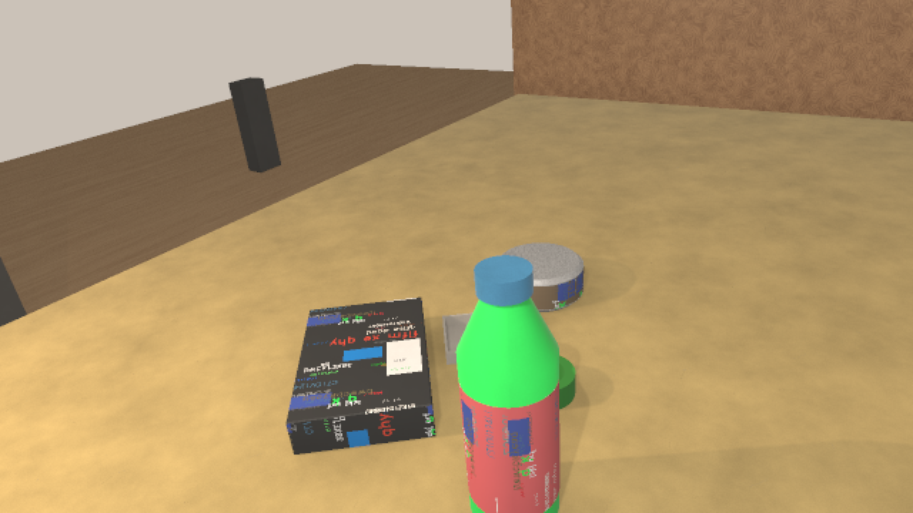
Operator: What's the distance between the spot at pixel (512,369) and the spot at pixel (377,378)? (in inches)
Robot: 6.9
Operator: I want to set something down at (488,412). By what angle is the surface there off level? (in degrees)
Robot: 90
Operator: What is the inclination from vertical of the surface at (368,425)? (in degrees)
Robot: 0
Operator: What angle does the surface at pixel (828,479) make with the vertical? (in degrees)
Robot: 90
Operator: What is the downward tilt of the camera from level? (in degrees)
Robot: 27
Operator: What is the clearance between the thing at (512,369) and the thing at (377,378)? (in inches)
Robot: 2.0
